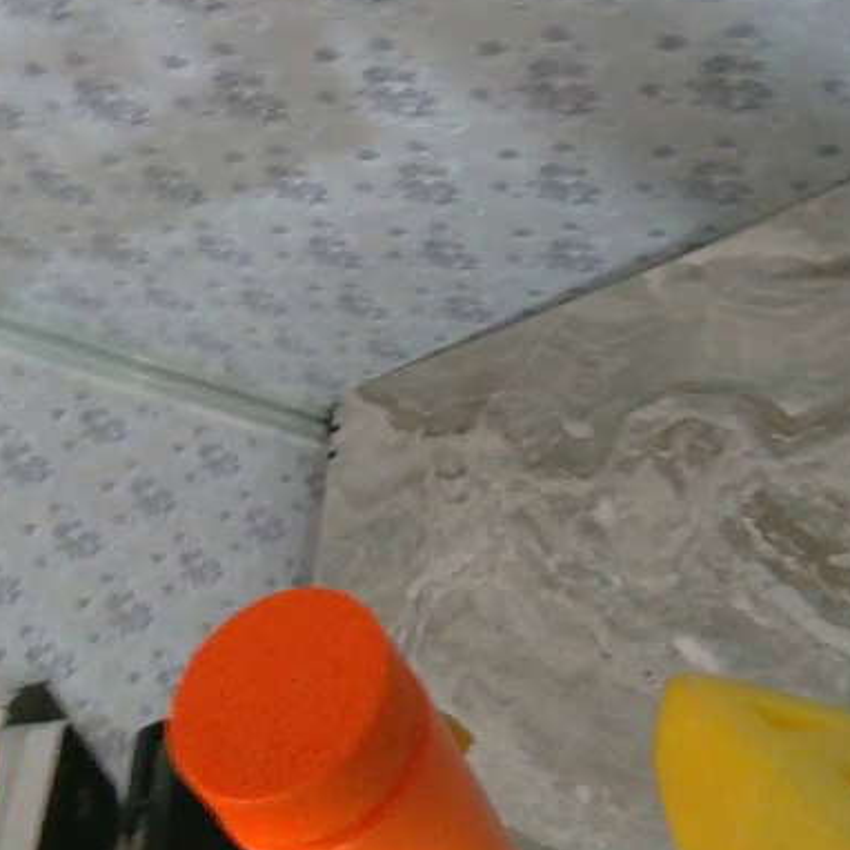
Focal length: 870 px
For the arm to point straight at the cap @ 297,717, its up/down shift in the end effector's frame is 2.3 inches down.
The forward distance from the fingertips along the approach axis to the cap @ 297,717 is 2.3 inches.
